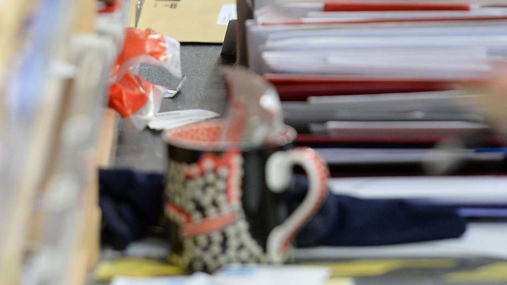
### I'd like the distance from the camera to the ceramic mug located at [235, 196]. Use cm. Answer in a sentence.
Seen from the camera, the ceramic mug located at [235, 196] lies at a depth of 92.7 cm.

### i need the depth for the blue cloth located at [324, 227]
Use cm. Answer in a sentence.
The blue cloth located at [324, 227] is at a depth of 96.1 cm.

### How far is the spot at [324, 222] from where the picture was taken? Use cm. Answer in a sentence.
Along the camera's viewing axis, the spot at [324, 222] is 96.0 cm out.

